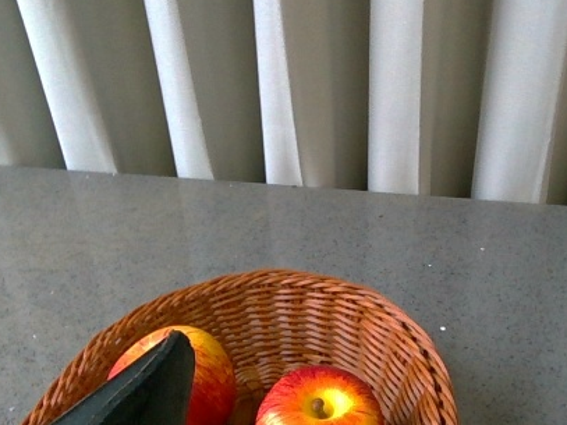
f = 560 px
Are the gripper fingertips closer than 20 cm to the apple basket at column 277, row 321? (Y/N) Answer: N
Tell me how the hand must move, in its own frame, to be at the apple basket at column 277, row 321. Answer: left 7.2 cm; down 19.5 cm; forward 25.1 cm
